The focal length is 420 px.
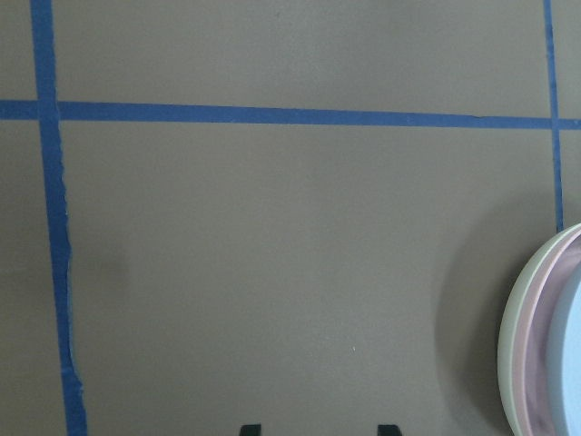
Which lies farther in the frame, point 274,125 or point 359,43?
point 359,43

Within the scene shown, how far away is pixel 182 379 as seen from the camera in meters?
0.247

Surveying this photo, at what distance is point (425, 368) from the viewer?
1.046 ft

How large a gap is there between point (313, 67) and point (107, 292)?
0.188m

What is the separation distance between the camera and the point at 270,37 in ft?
0.877

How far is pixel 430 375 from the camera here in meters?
0.321

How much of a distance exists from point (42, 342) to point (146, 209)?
87mm

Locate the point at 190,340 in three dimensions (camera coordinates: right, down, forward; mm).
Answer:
(-59, 70, 249)

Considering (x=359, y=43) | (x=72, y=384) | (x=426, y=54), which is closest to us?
(x=72, y=384)

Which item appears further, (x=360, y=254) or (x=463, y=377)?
(x=463, y=377)

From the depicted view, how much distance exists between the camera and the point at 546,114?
1.218 ft

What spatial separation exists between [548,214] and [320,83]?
244mm

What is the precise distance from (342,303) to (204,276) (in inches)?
3.85

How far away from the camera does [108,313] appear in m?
0.231

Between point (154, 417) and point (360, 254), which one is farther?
point (360, 254)

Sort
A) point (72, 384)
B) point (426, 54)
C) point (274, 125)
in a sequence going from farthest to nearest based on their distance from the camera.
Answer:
point (426, 54) → point (274, 125) → point (72, 384)

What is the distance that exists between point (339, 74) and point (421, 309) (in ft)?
0.594

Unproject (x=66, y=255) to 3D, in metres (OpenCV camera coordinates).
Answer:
(-0.118, 0.019, 0.223)

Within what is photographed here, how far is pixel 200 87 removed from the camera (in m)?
0.250

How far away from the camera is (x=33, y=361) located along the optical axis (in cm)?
21.7

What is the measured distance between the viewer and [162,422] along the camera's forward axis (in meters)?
0.243

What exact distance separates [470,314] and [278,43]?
0.823ft

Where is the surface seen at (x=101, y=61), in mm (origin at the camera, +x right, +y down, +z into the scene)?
(-103, -86, 228)
